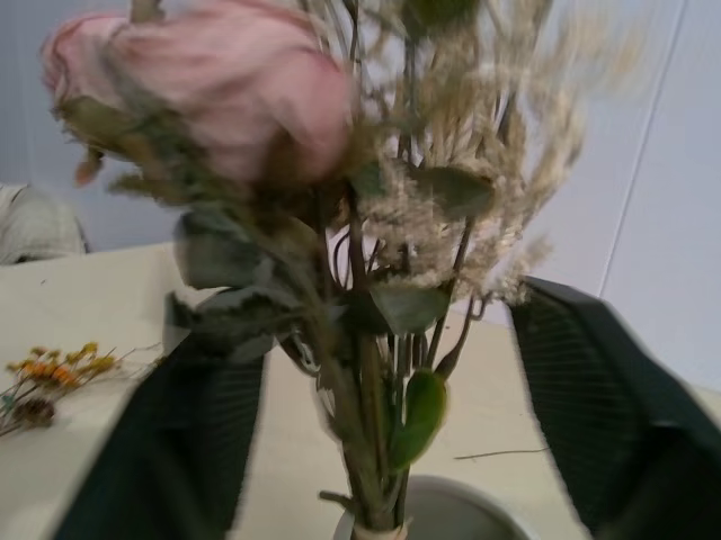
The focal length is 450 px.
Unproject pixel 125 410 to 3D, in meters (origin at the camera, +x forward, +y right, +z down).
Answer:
(0.065, -0.034, 0.021)

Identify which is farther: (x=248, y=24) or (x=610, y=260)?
(x=610, y=260)

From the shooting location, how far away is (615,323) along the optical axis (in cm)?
7.0

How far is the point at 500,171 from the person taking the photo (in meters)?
0.084

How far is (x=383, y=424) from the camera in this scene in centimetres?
9.9

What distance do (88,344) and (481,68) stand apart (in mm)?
476

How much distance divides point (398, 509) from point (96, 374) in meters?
0.372

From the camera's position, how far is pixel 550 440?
0.262 feet

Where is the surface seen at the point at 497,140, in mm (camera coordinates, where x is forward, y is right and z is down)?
(85, 28, -25)

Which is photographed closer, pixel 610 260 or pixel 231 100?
pixel 231 100

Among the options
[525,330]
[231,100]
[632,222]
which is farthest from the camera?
[632,222]

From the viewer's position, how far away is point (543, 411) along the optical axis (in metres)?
0.082

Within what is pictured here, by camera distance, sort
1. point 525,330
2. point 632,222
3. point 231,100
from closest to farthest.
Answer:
point 231,100 → point 525,330 → point 632,222

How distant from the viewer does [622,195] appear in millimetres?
503

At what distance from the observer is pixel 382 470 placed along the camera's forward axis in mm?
107

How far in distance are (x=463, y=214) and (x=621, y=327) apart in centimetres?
3.2

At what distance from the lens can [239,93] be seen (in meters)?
0.064

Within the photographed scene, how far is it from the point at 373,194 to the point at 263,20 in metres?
0.033

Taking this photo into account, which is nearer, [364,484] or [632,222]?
[364,484]

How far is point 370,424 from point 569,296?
0.050 metres

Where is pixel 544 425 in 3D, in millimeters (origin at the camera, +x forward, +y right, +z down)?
(82, 36, 29)

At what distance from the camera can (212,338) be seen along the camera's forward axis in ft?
0.243

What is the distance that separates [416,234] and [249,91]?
0.037 meters
